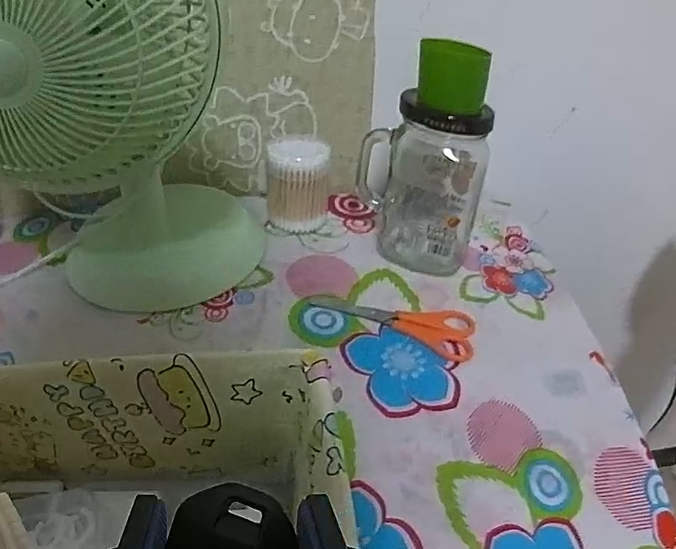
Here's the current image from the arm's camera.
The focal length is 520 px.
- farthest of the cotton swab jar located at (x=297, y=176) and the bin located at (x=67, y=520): The cotton swab jar.
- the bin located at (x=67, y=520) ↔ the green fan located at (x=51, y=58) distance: 0.230 metres.
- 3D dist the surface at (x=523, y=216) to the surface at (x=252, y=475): 0.473 metres.
